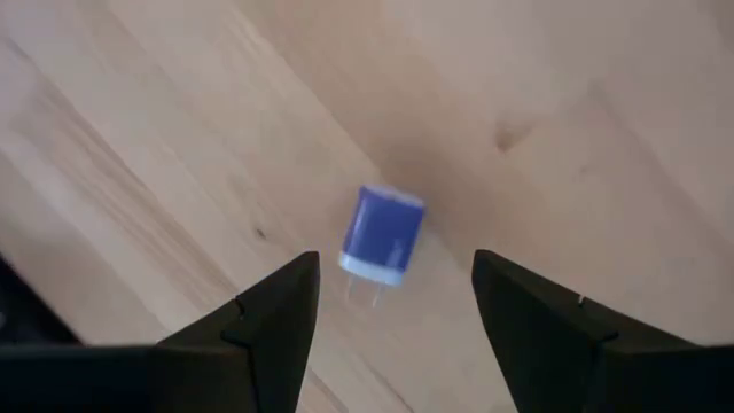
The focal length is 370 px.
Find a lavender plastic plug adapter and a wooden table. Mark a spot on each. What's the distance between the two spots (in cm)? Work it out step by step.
Lavender plastic plug adapter: at (384, 234), depth: about 14.6 cm
Wooden table: at (574, 103), depth: about 15.7 cm
Offset in the image plane: about 9.7 cm
Depth offset = 15.7 - 14.6 = 1.1 cm
Distance = sqrt(offset in the image plane^2 + depth offset^2) = sqrt(9.7^2 + 1.1^2) = 9.8 cm
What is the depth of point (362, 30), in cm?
16.1
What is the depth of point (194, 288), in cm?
19.1
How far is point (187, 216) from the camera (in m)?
0.185
